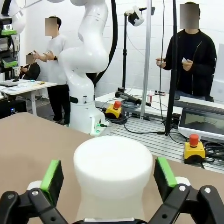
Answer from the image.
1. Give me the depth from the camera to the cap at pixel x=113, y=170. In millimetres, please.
89 mm
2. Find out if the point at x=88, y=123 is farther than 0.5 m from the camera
yes
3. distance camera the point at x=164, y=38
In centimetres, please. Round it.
220 cm
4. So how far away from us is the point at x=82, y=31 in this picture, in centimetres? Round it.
65 cm
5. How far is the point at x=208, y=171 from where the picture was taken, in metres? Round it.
0.33 m
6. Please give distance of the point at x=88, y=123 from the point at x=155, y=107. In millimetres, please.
510 mm
